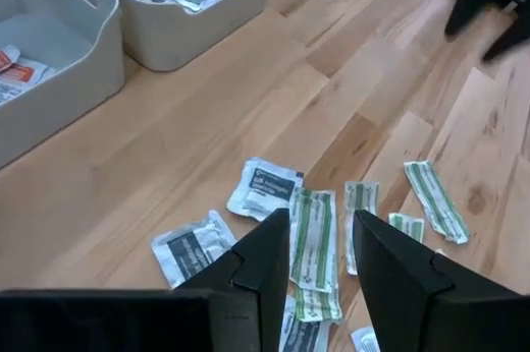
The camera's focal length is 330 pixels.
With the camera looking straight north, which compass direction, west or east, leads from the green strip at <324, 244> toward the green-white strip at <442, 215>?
East.
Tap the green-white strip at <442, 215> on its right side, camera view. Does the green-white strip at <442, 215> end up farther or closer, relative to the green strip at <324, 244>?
Closer.
